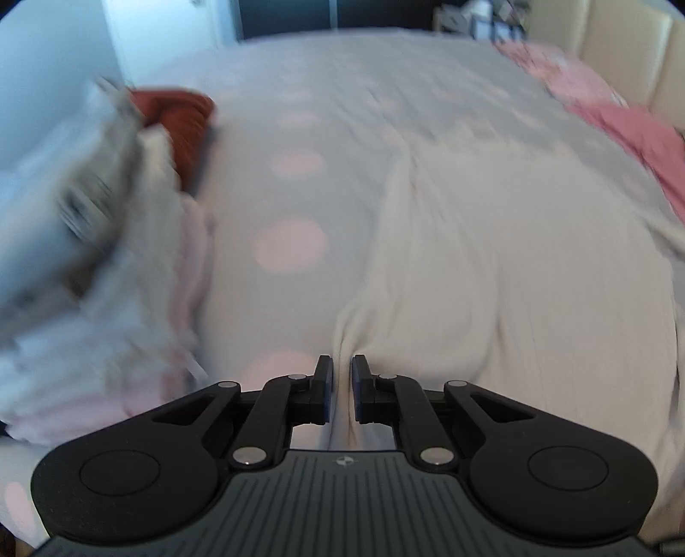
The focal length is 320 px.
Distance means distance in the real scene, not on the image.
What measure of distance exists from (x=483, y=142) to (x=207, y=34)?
231.0 cm

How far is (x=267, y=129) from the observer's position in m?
0.489

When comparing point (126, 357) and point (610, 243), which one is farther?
point (610, 243)

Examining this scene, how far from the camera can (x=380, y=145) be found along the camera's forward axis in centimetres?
44.6

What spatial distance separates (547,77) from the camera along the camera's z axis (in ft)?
2.530

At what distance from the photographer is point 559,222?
13.77 inches

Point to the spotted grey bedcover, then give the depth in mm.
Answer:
[299, 171], 405 mm

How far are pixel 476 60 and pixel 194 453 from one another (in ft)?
4.157

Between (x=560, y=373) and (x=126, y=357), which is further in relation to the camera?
(x=560, y=373)

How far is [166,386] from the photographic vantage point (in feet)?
0.673

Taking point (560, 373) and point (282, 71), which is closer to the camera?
point (560, 373)

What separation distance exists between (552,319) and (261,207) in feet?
1.123

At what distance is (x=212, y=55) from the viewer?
0.989 metres

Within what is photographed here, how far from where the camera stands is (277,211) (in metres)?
0.357

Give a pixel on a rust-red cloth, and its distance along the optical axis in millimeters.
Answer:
[180,115], 366 millimeters

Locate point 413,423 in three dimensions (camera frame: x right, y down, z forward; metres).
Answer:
(0.017, 0.034, 0.073)

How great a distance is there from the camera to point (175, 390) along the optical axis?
216 mm

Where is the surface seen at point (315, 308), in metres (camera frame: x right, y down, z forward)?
(-0.024, 0.019, 0.282)

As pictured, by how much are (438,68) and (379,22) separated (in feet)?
5.379
